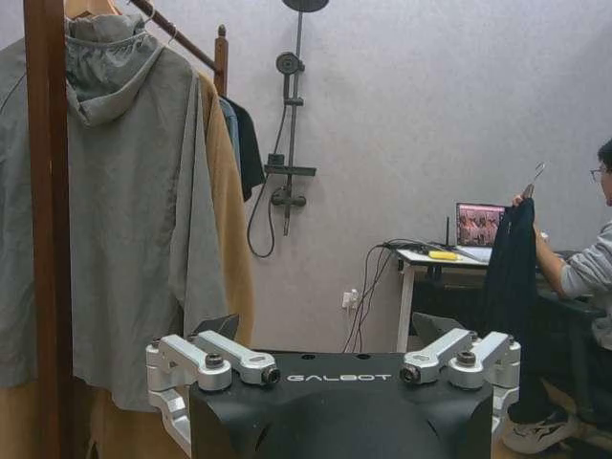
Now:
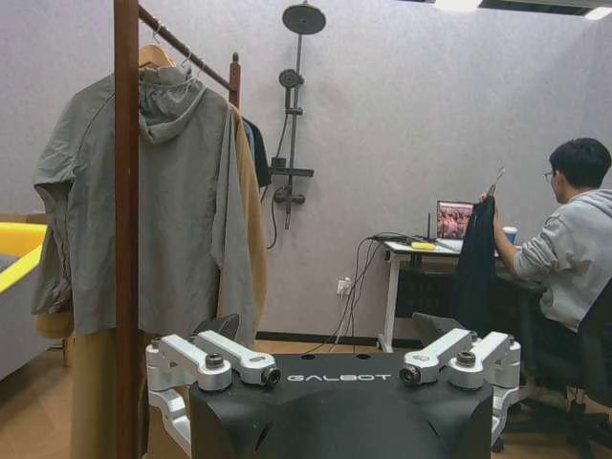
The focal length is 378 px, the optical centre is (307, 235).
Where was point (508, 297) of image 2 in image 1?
[551, 320]
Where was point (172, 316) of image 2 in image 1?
[120, 363]
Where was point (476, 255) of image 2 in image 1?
[511, 268]
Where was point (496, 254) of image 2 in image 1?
[537, 268]
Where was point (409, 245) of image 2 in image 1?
[426, 254]
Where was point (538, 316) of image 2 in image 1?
[593, 344]
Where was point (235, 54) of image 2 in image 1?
[222, 26]
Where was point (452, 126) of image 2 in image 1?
[472, 119]
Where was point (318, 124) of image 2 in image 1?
[321, 117]
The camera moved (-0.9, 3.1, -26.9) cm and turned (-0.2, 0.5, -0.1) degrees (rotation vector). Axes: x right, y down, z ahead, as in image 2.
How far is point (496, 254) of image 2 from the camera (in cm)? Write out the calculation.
Same point in image 1: (537, 268)
Lens distortion: small
Without the rotation = (537, 268) rotated by (0.2, -0.5, 0.1) degrees = (532, 267)
Disparity in x = 532 − 496 = 36 px
Pixels from centre = 532 − 307 = 225 px
Depth = (focal length × move right − pixels from centre × move ahead) ÷ disparity = (378 × (-0.9) − 225 × (-26.9)) ÷ 36 = (-340.2 − (-6052.5)) ÷ 36 = 5712.3 ÷ 36 = 158.7 cm
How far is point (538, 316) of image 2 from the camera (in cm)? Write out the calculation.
Same point in image 1: (593, 344)
Lens distortion: small
Without the rotation = (593, 344) rotated by (0.2, -0.5, 0.1) degrees = (587, 342)
Disparity in x = 587 − 538 = 49 px
Pixels from centre = 587 − 307 = 280 px
Depth = (focal length × move right − pixels from centre × move ahead) ÷ disparity = (378 × (-0.9) − 280 × (-26.9)) ÷ 49 = (-340.2 − (-7532)) ÷ 49 = 7191.8 ÷ 49 = 146.8 cm
